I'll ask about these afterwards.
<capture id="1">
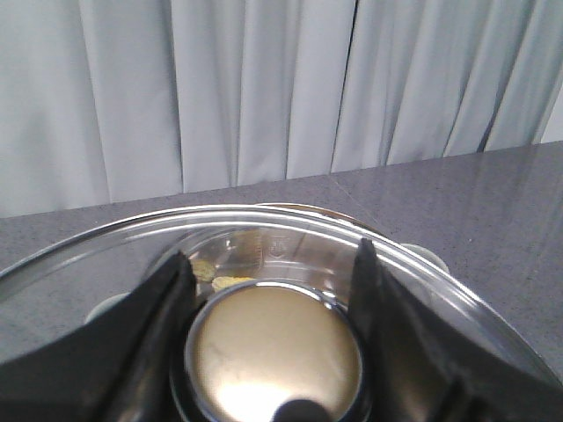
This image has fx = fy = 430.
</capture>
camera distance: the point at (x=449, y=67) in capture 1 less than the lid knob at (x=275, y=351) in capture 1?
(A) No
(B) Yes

(A)

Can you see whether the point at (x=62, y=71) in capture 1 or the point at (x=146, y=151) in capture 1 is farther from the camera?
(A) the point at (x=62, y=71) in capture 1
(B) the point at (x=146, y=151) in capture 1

(B)

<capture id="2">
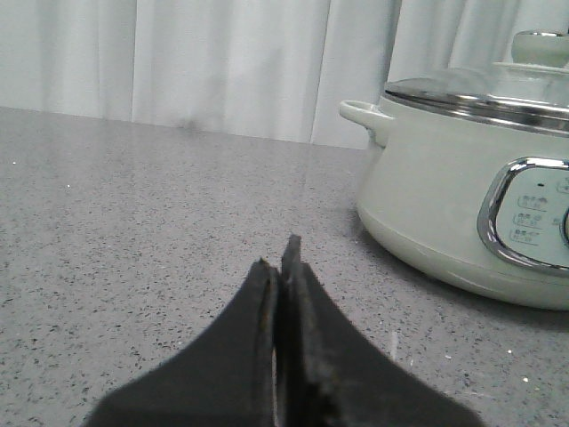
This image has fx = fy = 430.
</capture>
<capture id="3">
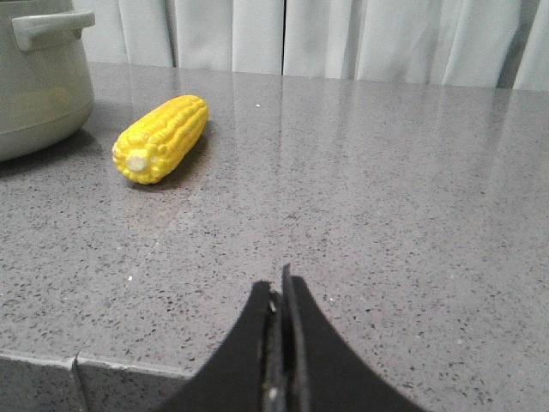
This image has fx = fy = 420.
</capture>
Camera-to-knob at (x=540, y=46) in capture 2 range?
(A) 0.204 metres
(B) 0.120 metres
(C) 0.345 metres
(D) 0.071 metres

(C)

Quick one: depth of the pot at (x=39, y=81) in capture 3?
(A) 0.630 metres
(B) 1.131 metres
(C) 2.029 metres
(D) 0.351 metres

(D)

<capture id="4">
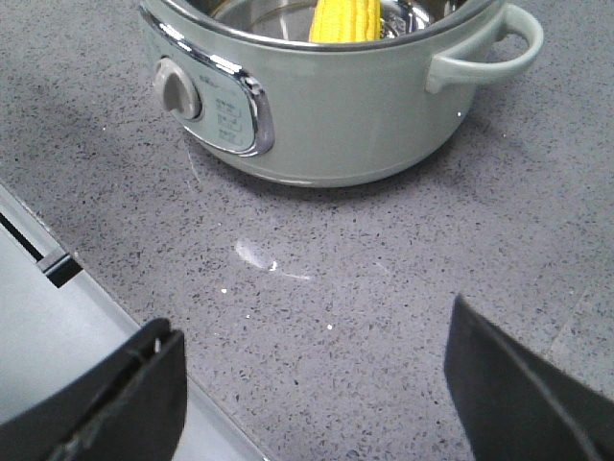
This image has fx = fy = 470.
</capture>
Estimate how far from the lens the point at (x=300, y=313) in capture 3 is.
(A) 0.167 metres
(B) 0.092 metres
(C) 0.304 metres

(B)

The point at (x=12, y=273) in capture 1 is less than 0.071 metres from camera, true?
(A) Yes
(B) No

(B)

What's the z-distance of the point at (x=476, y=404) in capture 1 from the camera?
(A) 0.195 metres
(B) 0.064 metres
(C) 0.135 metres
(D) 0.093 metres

(B)

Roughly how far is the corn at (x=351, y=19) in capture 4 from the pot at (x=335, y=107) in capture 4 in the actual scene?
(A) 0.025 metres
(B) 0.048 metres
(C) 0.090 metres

(C)

